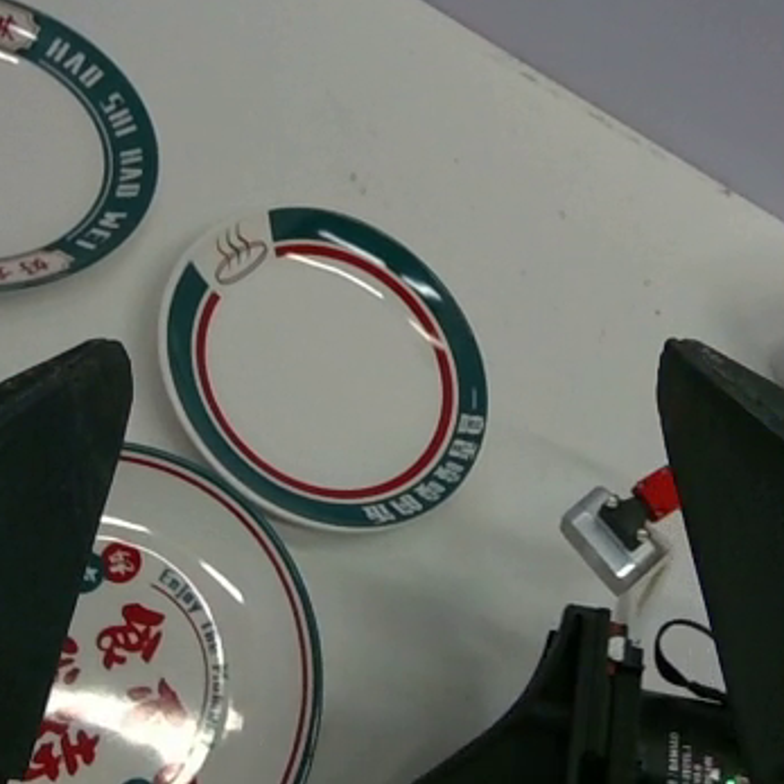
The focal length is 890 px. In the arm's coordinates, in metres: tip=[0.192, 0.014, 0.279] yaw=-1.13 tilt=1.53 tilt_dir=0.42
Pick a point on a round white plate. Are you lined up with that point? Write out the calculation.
Round white plate: at (186, 681)
Going straight down, the gripper lands at: (72, 681)
Gap right in the picture: about 0.046 m
Gap up in the picture: about 0.005 m
Picture right, in the arm's axes = (cos(yaw), sin(yaw)) = (cos(-1.13), sin(-1.13)) = (0.427, -0.904)
Picture up, in the arm's axes = (-sin(yaw), cos(yaw)) = (0.904, 0.427)
Move = gap right * picture right + gap up * picture up = 0.046 * (0.427, -0.904) + 0.005 * (0.904, 0.427) = (0.024, -0.039) m
Target = tip + move = (0.192, 0.014) + (0.024, -0.039) = (0.216, -0.025) m
Distance to move = sqrt(0.024^2 + (-0.039)^2) = 0.046 m
Lined up (within 0.02 m)? 0.046 >= 0.02, so no
